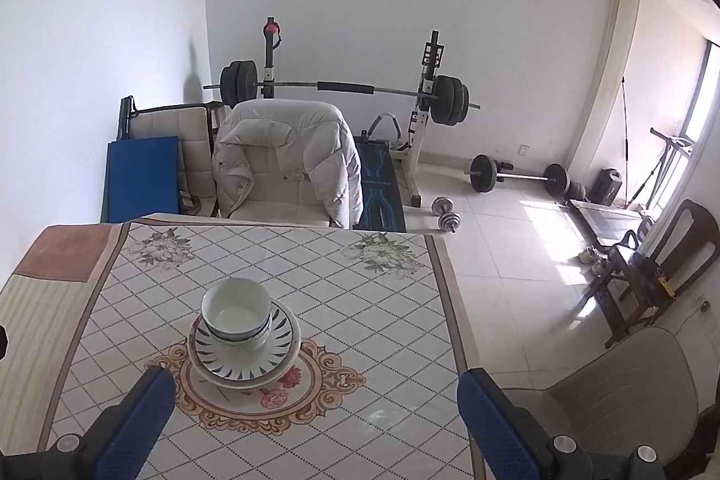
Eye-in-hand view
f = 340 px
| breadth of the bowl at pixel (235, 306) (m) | 0.116 |
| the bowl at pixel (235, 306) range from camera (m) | 0.589 |
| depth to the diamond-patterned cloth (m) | 0.487 |
